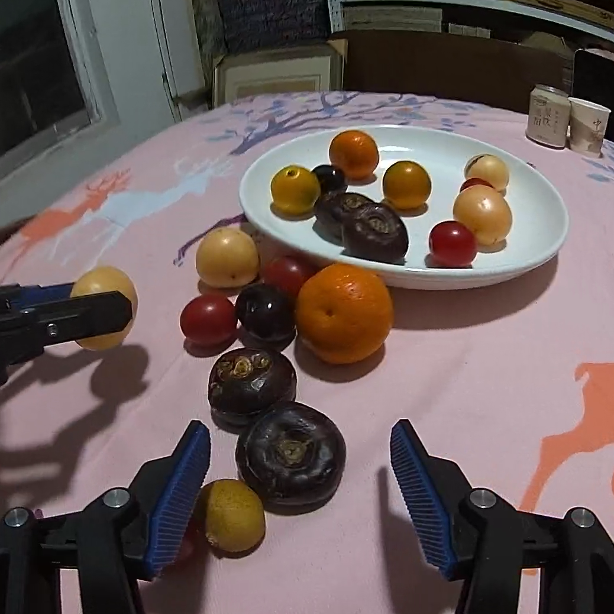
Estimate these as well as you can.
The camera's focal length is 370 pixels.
1. Next, the distance between the plate seen at x=540, y=218 and the tomato seen at x=209, y=319. Roughly is fine.
0.25 m
2. Next, the distance between the dark purple fruit seen at x=291, y=455 and the can seen at x=547, y=127. Roughly is fine.
0.55 m
3. What's the tomato seen at x=209, y=319's width? Roughly is fine.
0.03 m
4. Which object lies further away from the lens, the can or the plate?
the can
